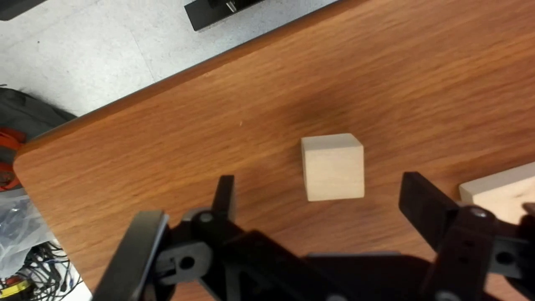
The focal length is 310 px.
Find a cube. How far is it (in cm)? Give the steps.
Pixel: (331, 151)
Edges: (303, 169), (364, 164)
Size in the image = √((364 - 303)² + (169 - 164)²) = 61 px
True size ≈ 3.0 cm
Depth = focal length × true size / size in the image = 310 × 3.0 / 61 = 15.2 cm
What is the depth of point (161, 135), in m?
0.191
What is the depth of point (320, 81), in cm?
17.5
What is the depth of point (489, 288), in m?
0.205
